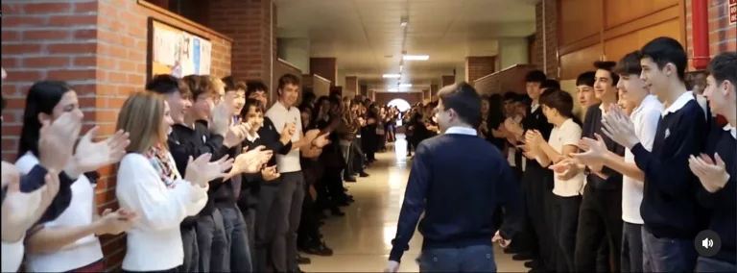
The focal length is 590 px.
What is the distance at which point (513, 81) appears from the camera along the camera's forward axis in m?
8.38

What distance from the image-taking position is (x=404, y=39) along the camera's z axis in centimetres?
1187

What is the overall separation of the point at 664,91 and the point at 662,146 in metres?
0.27

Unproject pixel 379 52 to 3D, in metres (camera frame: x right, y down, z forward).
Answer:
(0.27, -2.05, 14.36)

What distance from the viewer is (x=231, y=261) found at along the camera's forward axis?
12.1 ft

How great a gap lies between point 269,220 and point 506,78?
5282 millimetres

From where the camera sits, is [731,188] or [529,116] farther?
[529,116]

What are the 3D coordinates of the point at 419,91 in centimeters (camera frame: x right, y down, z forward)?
(319, -278, 3662)

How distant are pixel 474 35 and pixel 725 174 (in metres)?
9.31

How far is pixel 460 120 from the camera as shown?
2.65 metres

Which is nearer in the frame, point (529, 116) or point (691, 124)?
point (691, 124)

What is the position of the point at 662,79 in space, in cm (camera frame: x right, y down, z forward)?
(136, -26, 271)

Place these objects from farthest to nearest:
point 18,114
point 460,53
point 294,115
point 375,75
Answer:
1. point 375,75
2. point 460,53
3. point 294,115
4. point 18,114

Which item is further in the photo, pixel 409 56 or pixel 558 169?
pixel 409 56

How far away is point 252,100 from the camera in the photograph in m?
4.47

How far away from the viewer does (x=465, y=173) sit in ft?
8.36

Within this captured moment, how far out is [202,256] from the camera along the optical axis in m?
3.27

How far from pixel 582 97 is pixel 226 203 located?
268 cm

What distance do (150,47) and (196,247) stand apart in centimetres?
137

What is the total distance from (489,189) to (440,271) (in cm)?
42

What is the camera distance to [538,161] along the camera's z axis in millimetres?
4570

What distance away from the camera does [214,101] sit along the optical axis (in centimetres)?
352

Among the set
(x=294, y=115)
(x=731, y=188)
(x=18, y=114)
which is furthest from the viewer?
(x=294, y=115)
